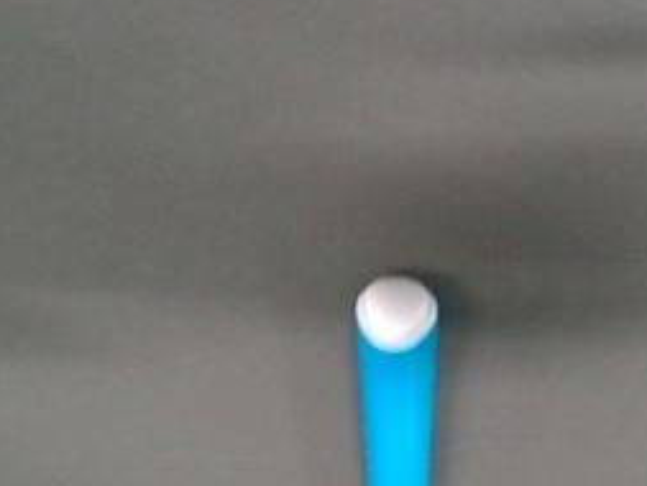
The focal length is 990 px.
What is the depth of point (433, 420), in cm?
22.0
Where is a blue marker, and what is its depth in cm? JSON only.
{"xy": [397, 313], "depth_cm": 18.6}
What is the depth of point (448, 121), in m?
0.161
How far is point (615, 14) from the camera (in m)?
0.142
